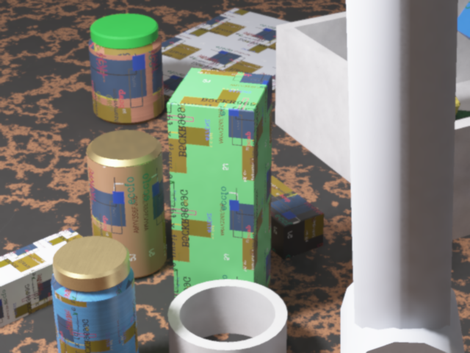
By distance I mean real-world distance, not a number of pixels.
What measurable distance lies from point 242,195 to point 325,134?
323 millimetres

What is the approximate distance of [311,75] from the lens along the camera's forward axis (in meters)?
1.187

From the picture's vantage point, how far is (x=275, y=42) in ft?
4.943

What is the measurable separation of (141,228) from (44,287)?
0.321 feet

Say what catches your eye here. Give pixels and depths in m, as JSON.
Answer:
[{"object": "box", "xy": [220, 177], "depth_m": 0.882}, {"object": "can", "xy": [129, 195], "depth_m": 0.965}]

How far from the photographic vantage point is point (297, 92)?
4.019ft

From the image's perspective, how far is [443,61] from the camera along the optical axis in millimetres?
636

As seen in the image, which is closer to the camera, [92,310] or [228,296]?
[92,310]

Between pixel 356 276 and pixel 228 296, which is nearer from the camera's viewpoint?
pixel 356 276

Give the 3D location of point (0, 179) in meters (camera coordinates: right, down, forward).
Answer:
(-0.247, 0.003, 1.178)

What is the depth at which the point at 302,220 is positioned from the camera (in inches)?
40.52

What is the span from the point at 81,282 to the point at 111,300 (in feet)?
0.086

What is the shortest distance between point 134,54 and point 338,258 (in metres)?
0.360

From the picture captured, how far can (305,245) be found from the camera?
104.5 cm

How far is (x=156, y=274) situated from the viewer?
101.8 centimetres

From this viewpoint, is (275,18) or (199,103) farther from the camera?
(275,18)

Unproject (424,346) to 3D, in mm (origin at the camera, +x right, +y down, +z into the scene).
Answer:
(119, 107, 706)

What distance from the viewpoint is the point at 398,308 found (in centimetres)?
71.0
